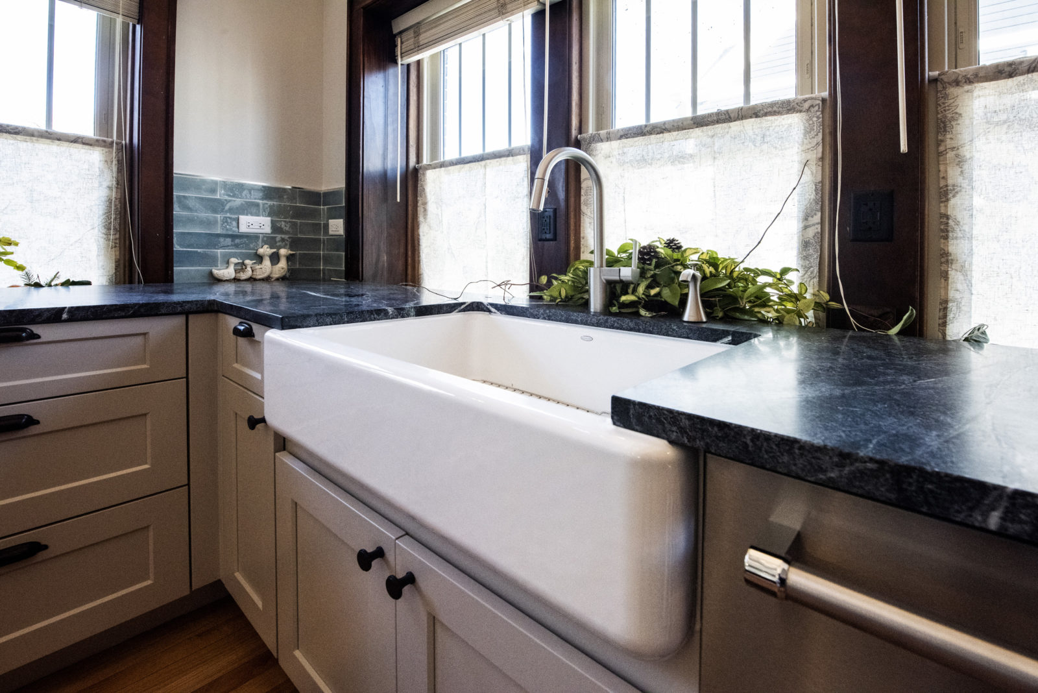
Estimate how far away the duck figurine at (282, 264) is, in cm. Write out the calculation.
Edges: (285, 248), (275, 280)
Physical size: about 15.0 cm
Size in the image = sqrt((285 - 275)^2 + (280 - 248)^2) = 34 px
Focal length: about 550 px
Distance from the camera = focal length * physical size / size in the image = 550 * 15.0 / 34 = 242.6 cm
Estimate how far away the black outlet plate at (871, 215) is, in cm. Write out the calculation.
Edges: (872, 190), (872, 241)
Physical size: about 10.4 cm
Size in the image = 241 - 190 = 51 px
Distance from the camera = focal length * physical size / size in the image = 550 * 10.4 / 51 = 112.2 cm
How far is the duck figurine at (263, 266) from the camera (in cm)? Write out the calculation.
Edges: (266, 244), (260, 279)
Physical size: about 15.5 cm
Size in the image = sqrt((266 - 260)^2 + (279 - 244)^2) = 36 px
Distance from the camera = focal length * physical size / size in the image = 550 * 15.5 / 36 = 236.8 cm
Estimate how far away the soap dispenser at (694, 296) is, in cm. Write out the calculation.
Edges: (690, 268), (694, 322)
Physical size: about 10.9 cm
Size in the image = sqrt((694 - 690)^2 + (322 - 268)^2) = 54 px
Distance from the camera = focal length * physical size / size in the image = 550 * 10.9 / 54 = 111.0 cm
